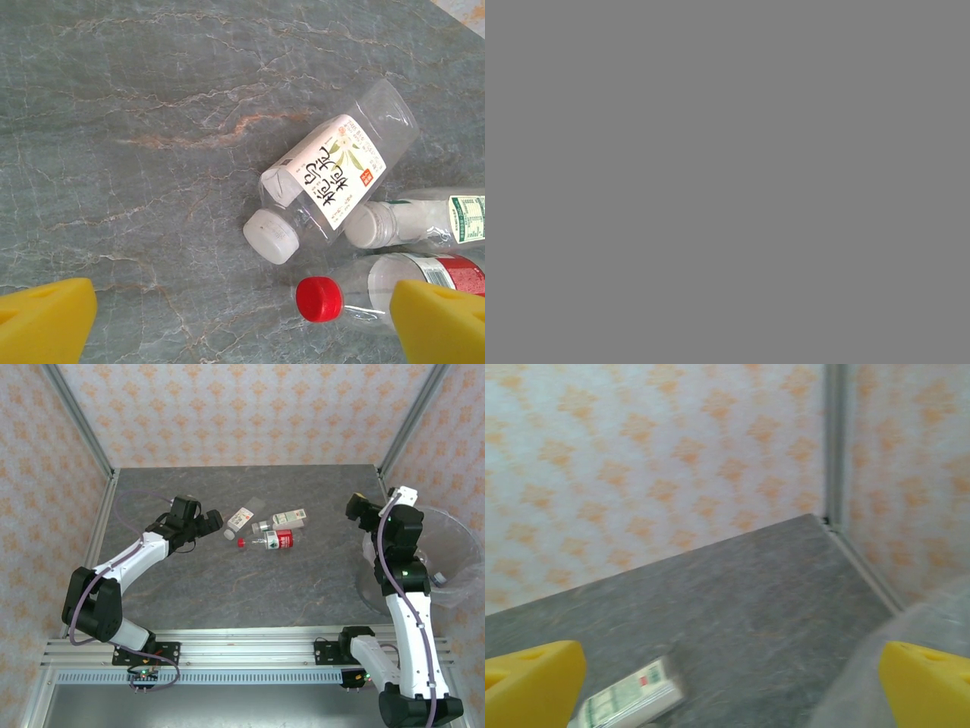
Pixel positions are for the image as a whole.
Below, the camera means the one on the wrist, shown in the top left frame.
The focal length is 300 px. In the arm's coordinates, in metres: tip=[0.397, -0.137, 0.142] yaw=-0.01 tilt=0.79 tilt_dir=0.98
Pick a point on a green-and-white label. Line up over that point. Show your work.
Green-and-white label: at (469, 218)
Going straight down, the gripper lands at: (155, 264)
Offset right in the picture ≈ 0.265 m
Offset up in the picture ≈ 0.032 m
Picture right, in the arm's axes = (cos(yaw), sin(yaw)) = (cos(-0.01), sin(-0.01)) = (1.000, -0.010)
Picture up, in the arm's axes = (-sin(yaw), cos(yaw)) = (0.010, 1.000)
Move = offset right · picture right + offset up · picture up = 0.265 · (1.000, -0.010) + 0.032 · (0.010, 1.000) = (0.265, 0.029) m
New position = tip + move = (0.397, -0.137) + (0.265, 0.029) = (0.662, -0.108) m
Distance to move = √(0.265² + 0.029²) = 0.267 m
Lined up already (within 0.02 m)? 0.267 ≥ 0.02, so no
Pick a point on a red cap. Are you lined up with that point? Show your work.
Red cap: at (318, 299)
Going straight down, the gripper lands at: (155, 264)
Offset right in the picture ≈ 0.103 m
Offset up in the picture ≈ -0.026 m
Picture right, in the arm's axes = (cos(yaw), sin(yaw)) = (cos(-0.01), sin(-0.01)) = (1.000, -0.010)
Picture up, in the arm's axes = (-sin(yaw), cos(yaw)) = (0.010, 1.000)
Move = offset right · picture right + offset up · picture up = 0.103 · (1.000, -0.010) + (-0.026) · (0.010, 1.000) = (0.103, -0.027) m
New position = tip + move = (0.397, -0.137) + (0.103, -0.027) = (0.500, -0.164) m
Distance to move = √(0.103² + (-0.027)²) = 0.106 m
Lined up (within 0.02 m)? 0.106 ≥ 0.02, so no
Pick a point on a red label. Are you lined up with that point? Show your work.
Red label: at (432, 275)
Going straight down, the gripper lands at: (155, 264)
Offset right in the picture ≈ 0.215 m
Offset up in the picture ≈ -0.016 m
Picture right, in the arm's axes = (cos(yaw), sin(yaw)) = (cos(-0.01), sin(-0.01)) = (1.000, -0.010)
Picture up, in the arm's axes = (-sin(yaw), cos(yaw)) = (0.010, 1.000)
Move = offset right · picture right + offset up · picture up = 0.215 · (1.000, -0.010) + (-0.016) · (0.010, 1.000) = (0.215, -0.018) m
New position = tip + move = (0.397, -0.137) + (0.215, -0.018) = (0.612, -0.155) m
Distance to move = √(0.215² + (-0.018)²) = 0.216 m
Lined up (within 0.02 m)? 0.216 ≥ 0.02, so no
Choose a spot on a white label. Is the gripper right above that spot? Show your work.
White label: at (333, 174)
Going straight down, the gripper lands at: (155, 264)
Offset right in the picture ≈ 0.118 m
Offset up in the picture ≈ 0.063 m
Picture right, in the arm's axes = (cos(yaw), sin(yaw)) = (cos(-0.01), sin(-0.01)) = (1.000, -0.010)
Picture up, in the arm's axes = (-sin(yaw), cos(yaw)) = (0.010, 1.000)
Move = offset right · picture right + offset up · picture up = 0.118 · (1.000, -0.010) + 0.063 · (0.010, 1.000) = (0.119, 0.062) m
New position = tip + move = (0.397, -0.137) + (0.119, 0.062) = (0.516, -0.075) m
Distance to move = √(0.119² + 0.062²) = 0.134 m
Lined up (within 0.02 m)? 0.134 ≥ 0.02, so no
